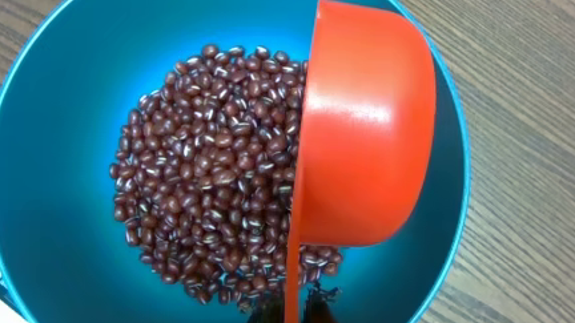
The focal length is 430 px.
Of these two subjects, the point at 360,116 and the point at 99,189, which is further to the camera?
the point at 99,189

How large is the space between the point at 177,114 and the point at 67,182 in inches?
2.14

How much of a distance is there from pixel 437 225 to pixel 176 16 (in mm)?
139

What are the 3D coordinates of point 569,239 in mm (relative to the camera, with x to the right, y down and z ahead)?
(166, 46, 247)

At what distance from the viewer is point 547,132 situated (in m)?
0.258

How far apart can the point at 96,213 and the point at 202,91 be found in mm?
72

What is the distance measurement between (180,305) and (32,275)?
64 millimetres

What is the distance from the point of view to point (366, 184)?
102 millimetres

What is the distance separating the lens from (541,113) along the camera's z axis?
0.260 metres

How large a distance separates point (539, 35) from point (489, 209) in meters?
0.119

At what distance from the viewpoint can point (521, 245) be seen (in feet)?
0.806

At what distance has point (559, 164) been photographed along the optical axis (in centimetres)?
25.5

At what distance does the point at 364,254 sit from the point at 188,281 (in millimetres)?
80

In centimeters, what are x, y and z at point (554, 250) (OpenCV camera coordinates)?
(15.6, 5.2, 24.5)

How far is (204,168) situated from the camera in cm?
18.6

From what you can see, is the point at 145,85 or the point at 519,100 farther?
the point at 519,100

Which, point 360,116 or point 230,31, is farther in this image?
point 230,31

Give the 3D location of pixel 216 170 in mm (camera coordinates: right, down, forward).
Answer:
(-30, 4, 186)

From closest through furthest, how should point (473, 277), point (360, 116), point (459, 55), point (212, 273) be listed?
1. point (360, 116)
2. point (212, 273)
3. point (473, 277)
4. point (459, 55)

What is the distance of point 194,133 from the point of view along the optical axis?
19.3cm

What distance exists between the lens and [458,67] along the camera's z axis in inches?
10.41

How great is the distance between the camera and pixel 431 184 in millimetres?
167

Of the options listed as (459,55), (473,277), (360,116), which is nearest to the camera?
(360,116)
